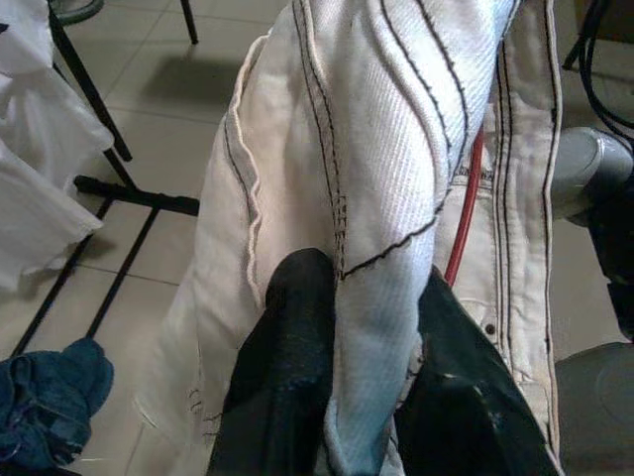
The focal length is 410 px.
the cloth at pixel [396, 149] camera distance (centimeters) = 6
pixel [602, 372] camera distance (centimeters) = 30
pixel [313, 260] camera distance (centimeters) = 9
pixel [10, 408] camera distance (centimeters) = 82
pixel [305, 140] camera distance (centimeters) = 11
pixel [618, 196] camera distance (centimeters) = 31
